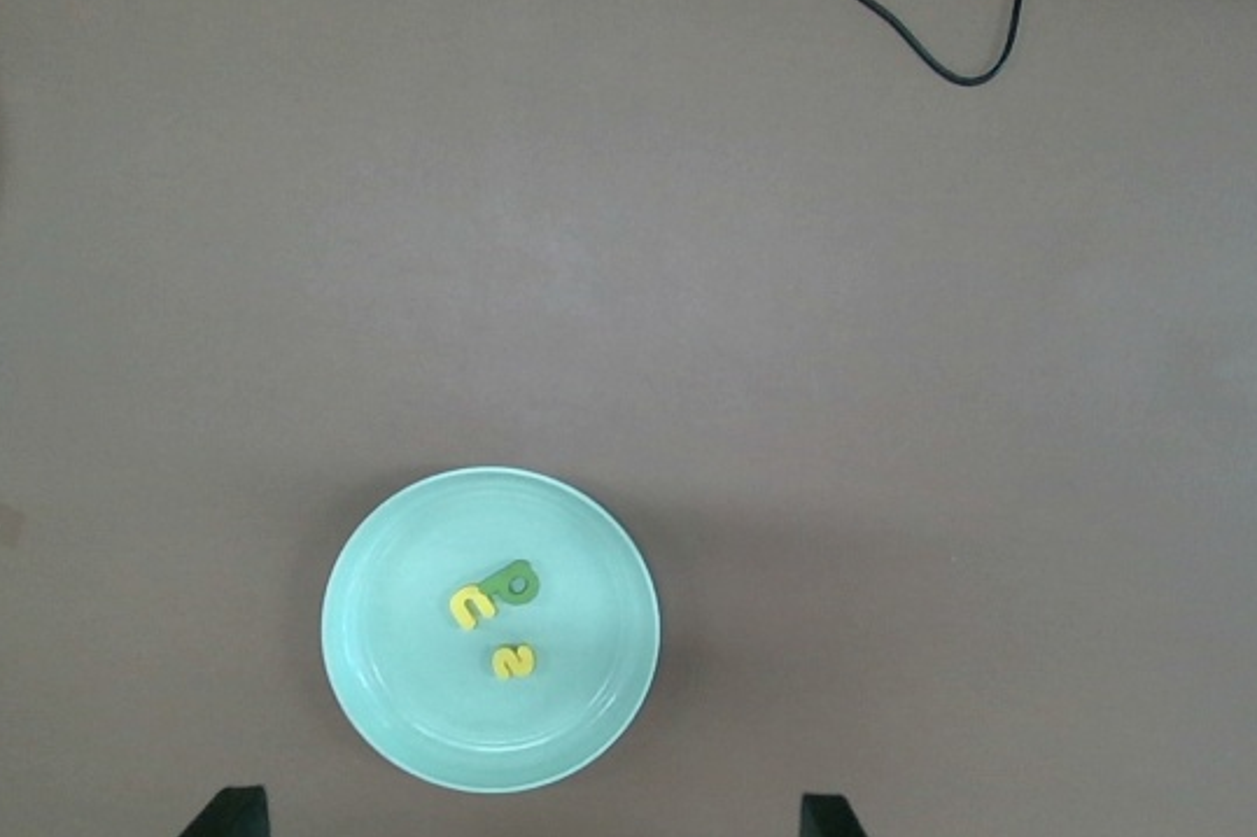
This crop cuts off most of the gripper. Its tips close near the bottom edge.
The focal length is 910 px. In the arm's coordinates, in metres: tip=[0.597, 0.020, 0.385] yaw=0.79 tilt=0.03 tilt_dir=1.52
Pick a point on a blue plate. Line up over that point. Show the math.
Blue plate: at (481, 577)
Spot straight below the gripper: (566, 524)
Offset right in the image: about -0.052 m
Offset up in the image: about -0.032 m
Image right, in the arm's axes = (cos(yaw), sin(yaw)) = (cos(0.79), sin(0.79)) = (0.704, 0.710)
Image up, in the arm's axes = (-sin(yaw), cos(yaw)) = (-0.710, 0.704)
Move = offset right * image right + offset up * image up = -0.052 * (0.704, 0.710) + (-0.032) * (-0.710, 0.704) = (-0.014, -0.059) m
Target = tip + move = (0.597, 0.020) + (-0.014, -0.059) = (0.583, -0.039) m
Distance to move = sqrt((-0.014)^2 + (-0.059)^2) = 0.061 m
Lined up before moving (within 0.02 m)? 0.061 >= 0.02, so no
